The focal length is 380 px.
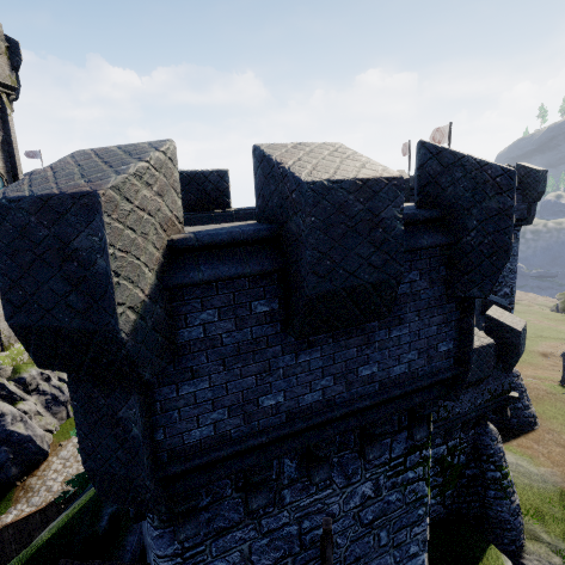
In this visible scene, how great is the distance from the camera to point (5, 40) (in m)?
23.8

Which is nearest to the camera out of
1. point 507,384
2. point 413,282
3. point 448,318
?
point 413,282

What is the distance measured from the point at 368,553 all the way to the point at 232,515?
9.92 feet

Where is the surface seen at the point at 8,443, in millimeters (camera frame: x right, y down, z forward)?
(-14951, 8783, 20429)

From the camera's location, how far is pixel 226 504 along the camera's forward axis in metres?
5.30

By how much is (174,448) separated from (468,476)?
16.8 meters

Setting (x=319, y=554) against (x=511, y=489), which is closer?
(x=319, y=554)

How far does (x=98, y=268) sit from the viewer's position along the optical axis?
10.1ft

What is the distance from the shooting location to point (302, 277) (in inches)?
161

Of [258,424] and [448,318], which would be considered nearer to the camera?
[258,424]

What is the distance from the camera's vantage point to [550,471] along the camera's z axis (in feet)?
68.9

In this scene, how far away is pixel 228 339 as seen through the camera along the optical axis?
4.31 meters

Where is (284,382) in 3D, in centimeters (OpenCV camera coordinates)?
(2, 123, 479)

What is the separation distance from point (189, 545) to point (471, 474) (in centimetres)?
1564

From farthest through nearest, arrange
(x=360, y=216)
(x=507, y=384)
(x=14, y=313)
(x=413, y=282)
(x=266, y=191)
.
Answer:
(x=507, y=384), (x=413, y=282), (x=266, y=191), (x=360, y=216), (x=14, y=313)

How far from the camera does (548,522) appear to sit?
1819cm

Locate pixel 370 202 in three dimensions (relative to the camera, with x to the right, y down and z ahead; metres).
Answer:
(0.97, -0.89, 4.23)

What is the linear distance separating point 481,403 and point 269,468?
13578 mm

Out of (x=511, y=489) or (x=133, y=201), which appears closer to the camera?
(x=133, y=201)

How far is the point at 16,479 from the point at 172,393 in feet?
78.3

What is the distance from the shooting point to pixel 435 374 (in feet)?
19.9

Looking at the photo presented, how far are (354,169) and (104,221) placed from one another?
2737 millimetres

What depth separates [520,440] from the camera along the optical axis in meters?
23.6
